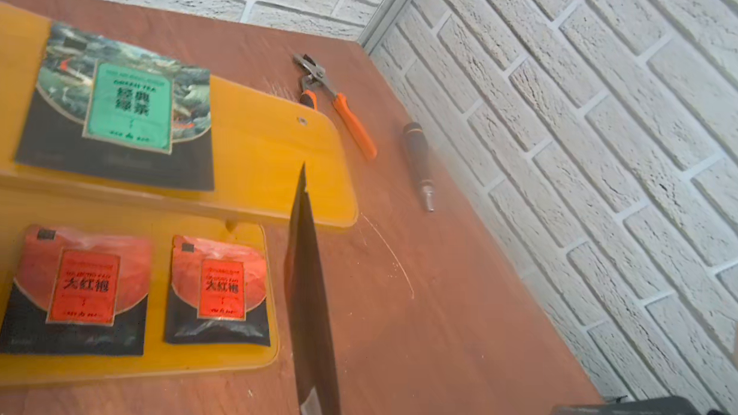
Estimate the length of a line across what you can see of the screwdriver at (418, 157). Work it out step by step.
Real size ≈ 14.4 cm
Opposite edges: (411, 122), (429, 211)
Size in pixels = sqrt((429 - 411)^2 + (211 - 122)^2) = 91 px
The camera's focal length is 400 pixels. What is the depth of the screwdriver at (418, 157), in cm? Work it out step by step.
Depth = focal length * real size / size in pixels = 400 * 14.4 / 91 = 63.3 cm
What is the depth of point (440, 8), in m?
0.712
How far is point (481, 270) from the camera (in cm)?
58.8
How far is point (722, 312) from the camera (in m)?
0.532
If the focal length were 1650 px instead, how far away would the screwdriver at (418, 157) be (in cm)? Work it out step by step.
Depth = focal length * real size / size in pixels = 1650 * 14.4 / 91 = 261.1 cm
